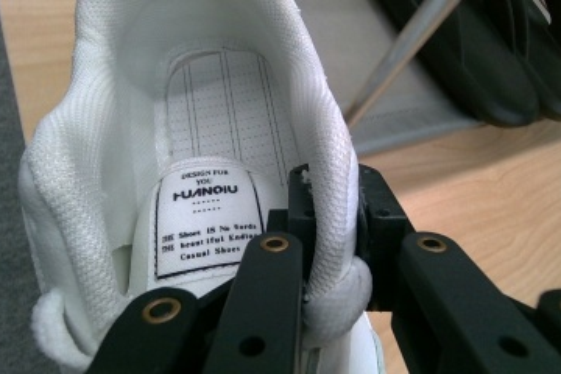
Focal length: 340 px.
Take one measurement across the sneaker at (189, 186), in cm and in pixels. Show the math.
Physical span ≈ 8.3 cm
Opposite edges: (21, 186), (357, 186)
Span in pixels = 357 - 21 = 336 px
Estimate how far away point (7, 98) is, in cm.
86.6
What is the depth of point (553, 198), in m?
0.318
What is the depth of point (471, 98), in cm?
29.3
